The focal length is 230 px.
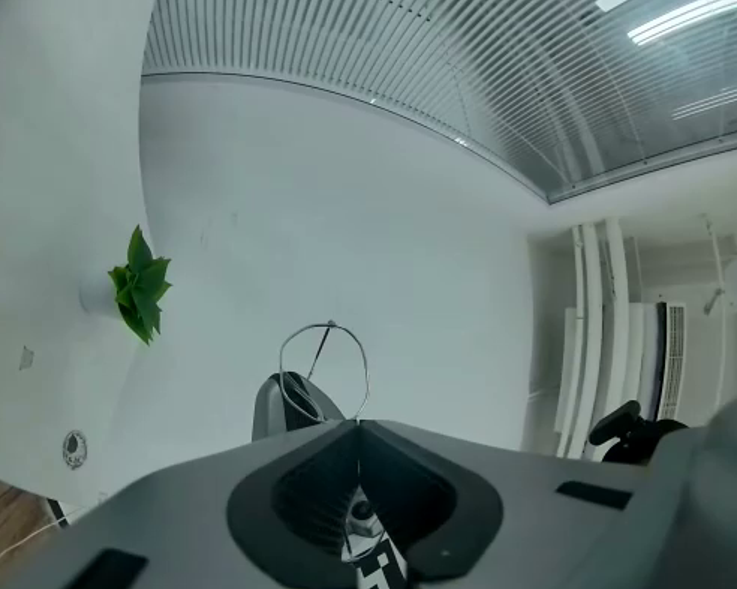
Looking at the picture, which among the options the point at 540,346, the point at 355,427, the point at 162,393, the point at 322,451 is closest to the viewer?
the point at 322,451

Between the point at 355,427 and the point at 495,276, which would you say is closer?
the point at 355,427

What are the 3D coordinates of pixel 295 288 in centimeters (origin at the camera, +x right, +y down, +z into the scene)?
(-20.2, -1.8, 61.2)

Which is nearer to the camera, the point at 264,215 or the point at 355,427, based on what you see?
the point at 355,427

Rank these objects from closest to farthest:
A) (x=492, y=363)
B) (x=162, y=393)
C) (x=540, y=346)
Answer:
(x=162, y=393) → (x=492, y=363) → (x=540, y=346)

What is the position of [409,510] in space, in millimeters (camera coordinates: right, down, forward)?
(16, 81, 64)

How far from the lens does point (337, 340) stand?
650mm

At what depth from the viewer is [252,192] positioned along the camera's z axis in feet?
1.873

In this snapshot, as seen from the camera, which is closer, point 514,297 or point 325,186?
point 325,186

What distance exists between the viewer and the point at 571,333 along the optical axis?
0.998 meters

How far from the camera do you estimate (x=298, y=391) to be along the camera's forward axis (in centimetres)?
16.6

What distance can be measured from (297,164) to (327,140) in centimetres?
11.4

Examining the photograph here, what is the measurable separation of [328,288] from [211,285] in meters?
0.319

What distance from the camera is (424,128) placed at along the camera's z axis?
576 millimetres

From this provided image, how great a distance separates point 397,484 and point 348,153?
784 mm

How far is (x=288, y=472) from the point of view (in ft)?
0.182

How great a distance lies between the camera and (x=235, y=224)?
55.3 cm

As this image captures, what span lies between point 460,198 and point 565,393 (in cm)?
120.0

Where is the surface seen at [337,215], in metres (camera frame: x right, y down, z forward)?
(-0.093, -0.244, 0.671)

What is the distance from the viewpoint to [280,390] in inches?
6.22

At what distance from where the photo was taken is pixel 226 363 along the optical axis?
0.526 m

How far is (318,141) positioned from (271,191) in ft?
0.672

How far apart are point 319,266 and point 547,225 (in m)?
1.311
